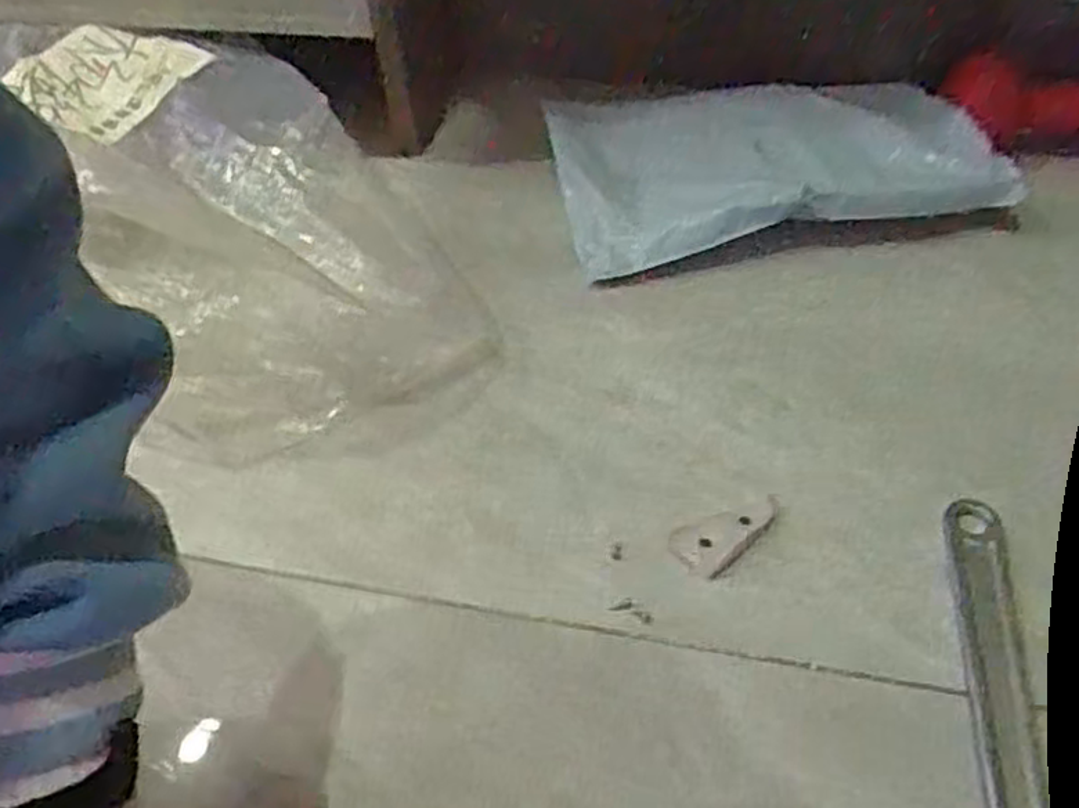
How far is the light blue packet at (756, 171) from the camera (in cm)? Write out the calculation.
Endpoints: (572, 238), (1013, 159)
Actual span ≈ 31.3 cm
Span in the image = √((1013 - 572)² + (238 - 159)²) = 448 px
Focal length ≈ 960 px
Depth = focal length · actual span / span in the image = 960 · 31.3 / 448 = 67.1 cm
